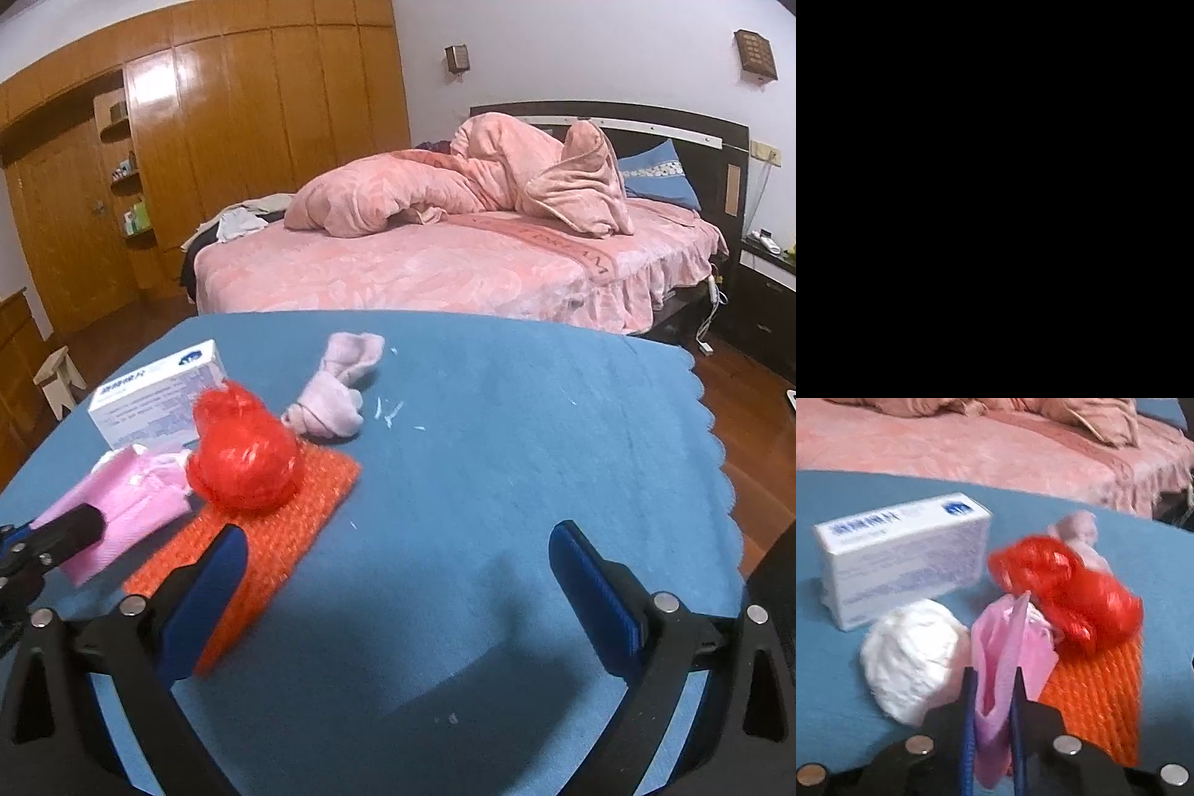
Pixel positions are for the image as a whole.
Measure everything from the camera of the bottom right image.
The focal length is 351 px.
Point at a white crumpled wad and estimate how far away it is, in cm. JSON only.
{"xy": [916, 660], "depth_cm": 13.9}
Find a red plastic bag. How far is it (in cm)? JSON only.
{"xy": [1069, 591], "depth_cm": 17.4}
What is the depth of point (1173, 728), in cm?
17.3
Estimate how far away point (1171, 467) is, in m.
1.199
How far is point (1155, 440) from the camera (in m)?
1.278
